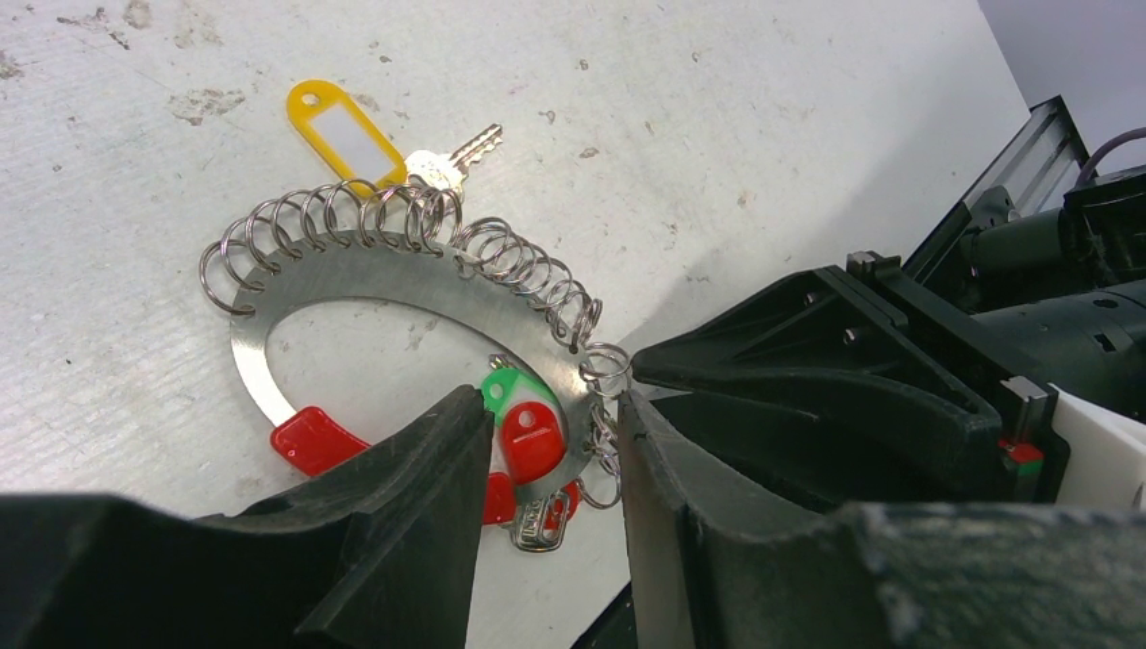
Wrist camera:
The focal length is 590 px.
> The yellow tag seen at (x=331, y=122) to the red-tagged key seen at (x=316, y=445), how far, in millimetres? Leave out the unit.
112
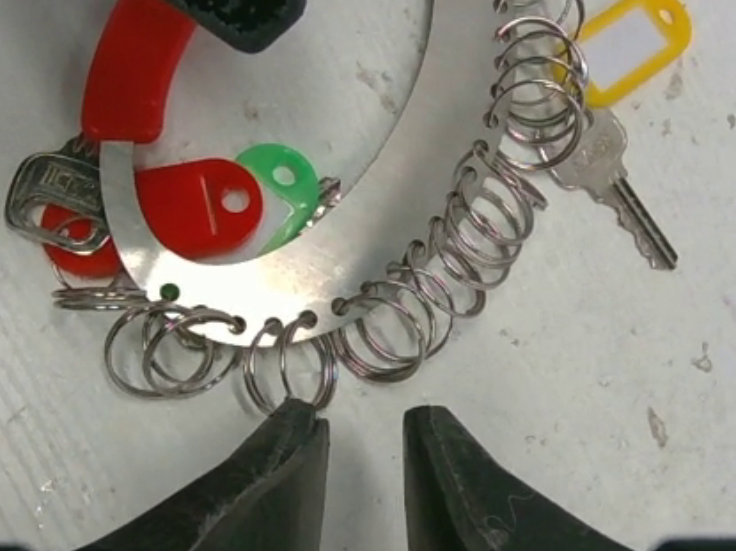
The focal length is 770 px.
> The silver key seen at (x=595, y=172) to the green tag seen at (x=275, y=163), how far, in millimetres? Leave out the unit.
86
